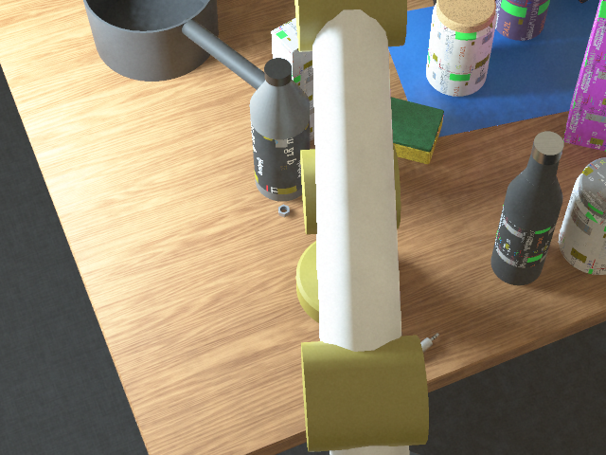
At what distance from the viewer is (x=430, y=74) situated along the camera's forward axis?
59.73 inches

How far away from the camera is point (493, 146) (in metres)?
1.482

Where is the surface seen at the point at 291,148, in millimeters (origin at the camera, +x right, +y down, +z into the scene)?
(-13, -90, 1354)

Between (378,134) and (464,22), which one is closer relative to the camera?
(378,134)

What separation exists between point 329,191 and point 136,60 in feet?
1.984

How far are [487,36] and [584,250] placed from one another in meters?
0.289

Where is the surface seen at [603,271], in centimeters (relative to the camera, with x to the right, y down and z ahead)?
(34.4, 5.0, 136.6)

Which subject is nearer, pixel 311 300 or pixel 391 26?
pixel 391 26

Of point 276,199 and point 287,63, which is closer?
point 287,63

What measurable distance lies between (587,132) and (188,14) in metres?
0.548

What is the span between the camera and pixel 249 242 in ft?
4.620

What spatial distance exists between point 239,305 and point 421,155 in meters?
0.295

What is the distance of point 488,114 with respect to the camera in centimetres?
150.9

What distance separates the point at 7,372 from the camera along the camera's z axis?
2.214m

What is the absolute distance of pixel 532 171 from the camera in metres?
1.220

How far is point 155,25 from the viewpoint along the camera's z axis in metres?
1.592

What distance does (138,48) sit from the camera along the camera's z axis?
1.489 m
